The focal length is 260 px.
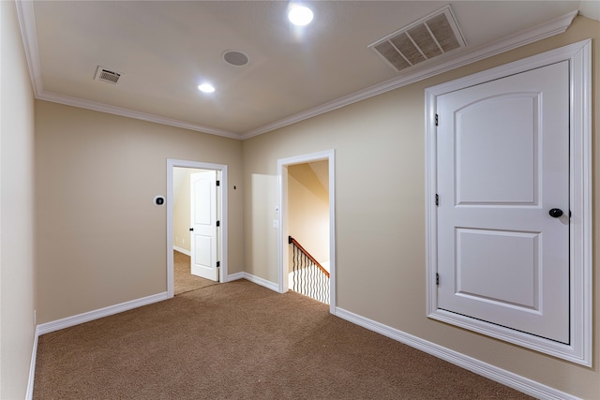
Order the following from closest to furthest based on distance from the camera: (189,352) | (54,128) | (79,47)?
(79,47)
(189,352)
(54,128)

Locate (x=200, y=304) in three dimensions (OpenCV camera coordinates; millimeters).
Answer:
(-1342, 1412, 3490)

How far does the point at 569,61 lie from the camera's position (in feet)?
5.69

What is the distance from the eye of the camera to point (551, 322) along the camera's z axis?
70.8 inches

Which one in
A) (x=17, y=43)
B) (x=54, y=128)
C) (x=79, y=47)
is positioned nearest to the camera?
(x=17, y=43)

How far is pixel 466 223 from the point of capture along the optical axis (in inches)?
85.1

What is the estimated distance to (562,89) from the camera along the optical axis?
176 cm

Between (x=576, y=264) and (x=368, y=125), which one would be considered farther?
(x=368, y=125)

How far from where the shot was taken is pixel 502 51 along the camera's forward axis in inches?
77.7

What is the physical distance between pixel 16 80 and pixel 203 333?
2.54 m

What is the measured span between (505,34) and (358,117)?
1355mm

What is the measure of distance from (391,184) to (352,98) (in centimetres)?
108

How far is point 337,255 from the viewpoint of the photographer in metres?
3.14

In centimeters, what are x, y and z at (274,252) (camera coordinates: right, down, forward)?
(-41, 83, 409)

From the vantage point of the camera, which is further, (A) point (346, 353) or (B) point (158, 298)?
(B) point (158, 298)

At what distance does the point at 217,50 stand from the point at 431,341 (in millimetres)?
3077

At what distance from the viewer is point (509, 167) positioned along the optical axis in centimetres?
195

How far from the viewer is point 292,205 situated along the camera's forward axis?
554 centimetres

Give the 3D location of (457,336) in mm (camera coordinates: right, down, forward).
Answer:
(1339, 1161, 2201)

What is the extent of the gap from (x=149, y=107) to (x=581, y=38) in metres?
4.03

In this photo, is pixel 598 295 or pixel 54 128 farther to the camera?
pixel 54 128

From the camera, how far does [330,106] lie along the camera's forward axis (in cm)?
315

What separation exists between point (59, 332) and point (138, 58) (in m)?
2.94
